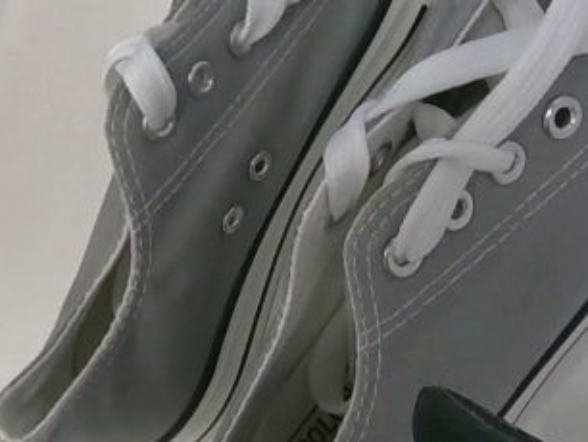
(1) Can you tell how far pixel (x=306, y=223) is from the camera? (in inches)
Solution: 6.4
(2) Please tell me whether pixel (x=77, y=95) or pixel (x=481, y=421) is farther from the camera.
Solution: pixel (x=77, y=95)
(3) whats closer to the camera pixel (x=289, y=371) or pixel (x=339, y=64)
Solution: pixel (x=289, y=371)
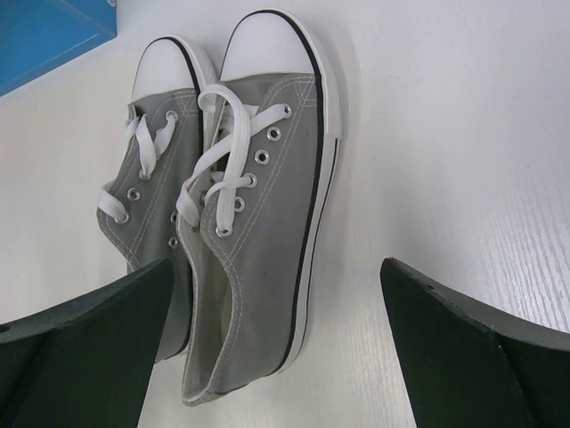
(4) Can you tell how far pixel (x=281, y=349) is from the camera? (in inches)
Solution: 8.5
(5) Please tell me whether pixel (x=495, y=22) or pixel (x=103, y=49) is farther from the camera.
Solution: pixel (x=103, y=49)
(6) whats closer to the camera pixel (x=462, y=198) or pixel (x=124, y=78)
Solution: pixel (x=462, y=198)
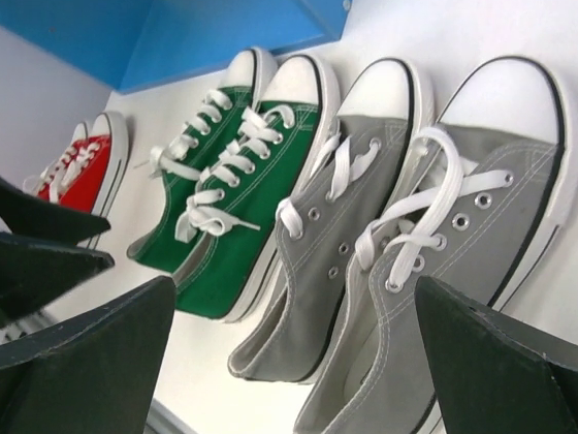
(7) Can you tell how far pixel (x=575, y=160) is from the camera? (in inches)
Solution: 8.2
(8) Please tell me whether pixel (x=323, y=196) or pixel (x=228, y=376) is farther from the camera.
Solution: pixel (x=228, y=376)
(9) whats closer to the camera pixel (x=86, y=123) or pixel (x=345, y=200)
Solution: pixel (x=345, y=200)
